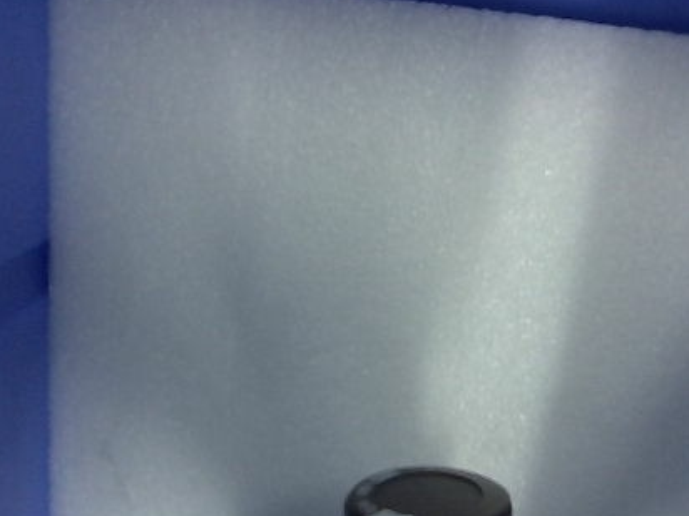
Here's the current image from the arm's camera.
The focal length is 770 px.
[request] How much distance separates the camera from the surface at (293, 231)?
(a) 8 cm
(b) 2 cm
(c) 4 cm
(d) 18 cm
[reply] d
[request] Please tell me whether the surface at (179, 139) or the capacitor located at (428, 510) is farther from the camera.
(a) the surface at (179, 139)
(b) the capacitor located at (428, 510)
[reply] a
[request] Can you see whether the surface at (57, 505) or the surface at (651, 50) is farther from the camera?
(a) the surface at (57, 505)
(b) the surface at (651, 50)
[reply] a
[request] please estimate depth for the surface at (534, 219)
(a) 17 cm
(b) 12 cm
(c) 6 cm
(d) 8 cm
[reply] a
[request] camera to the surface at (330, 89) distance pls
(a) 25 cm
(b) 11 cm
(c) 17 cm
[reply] c
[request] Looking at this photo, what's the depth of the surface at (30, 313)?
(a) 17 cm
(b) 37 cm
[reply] a
